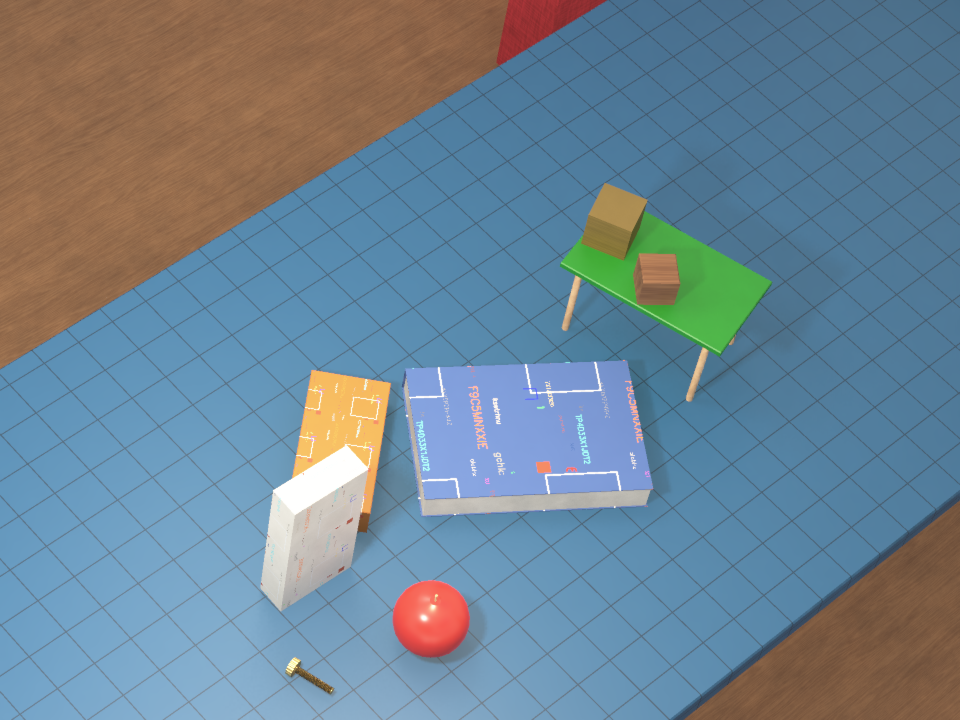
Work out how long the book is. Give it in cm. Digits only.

25

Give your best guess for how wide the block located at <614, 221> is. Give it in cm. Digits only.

5

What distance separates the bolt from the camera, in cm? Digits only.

278

